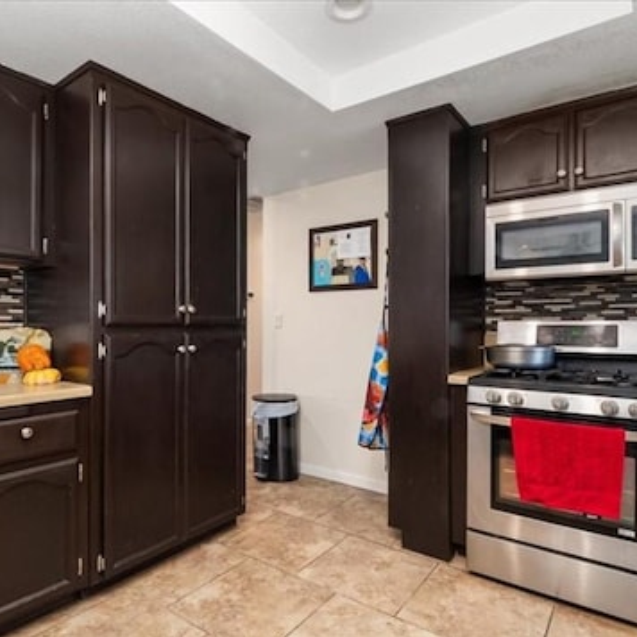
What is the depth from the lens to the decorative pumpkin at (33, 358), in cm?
205.9
